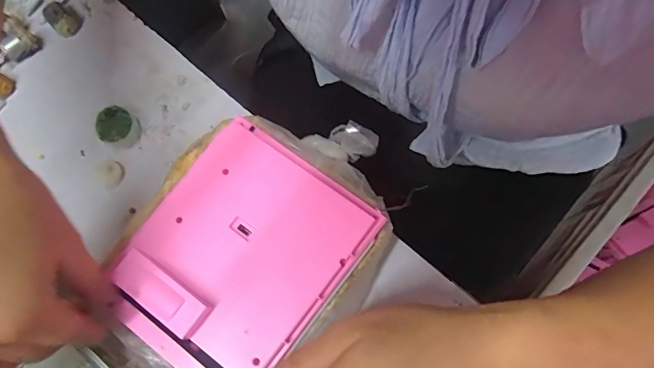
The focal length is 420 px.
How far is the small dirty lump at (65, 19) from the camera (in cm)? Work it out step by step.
Edges: (48, 3), (77, 33)
Physical size ≈ 3.7 cm
Size in pixels = √((77 - 48)² + (33 - 3)²) = 42 px
Distance from the camera = focal length · physical size / size in pixels = 420 · 3.7 / 42 = 37.0 cm
